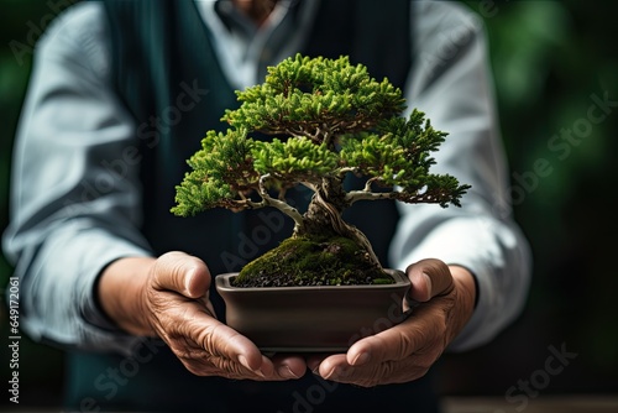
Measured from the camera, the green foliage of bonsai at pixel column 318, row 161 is 858 mm away.
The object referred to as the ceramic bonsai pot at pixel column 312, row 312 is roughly 130 mm long.
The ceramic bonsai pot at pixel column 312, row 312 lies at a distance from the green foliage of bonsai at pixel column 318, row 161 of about 113 mm.
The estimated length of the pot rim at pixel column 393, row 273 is 152 mm.
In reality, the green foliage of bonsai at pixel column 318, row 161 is 210 mm wide.
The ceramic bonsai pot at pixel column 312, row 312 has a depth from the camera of 863 mm.
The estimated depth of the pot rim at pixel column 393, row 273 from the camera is 913 mm.
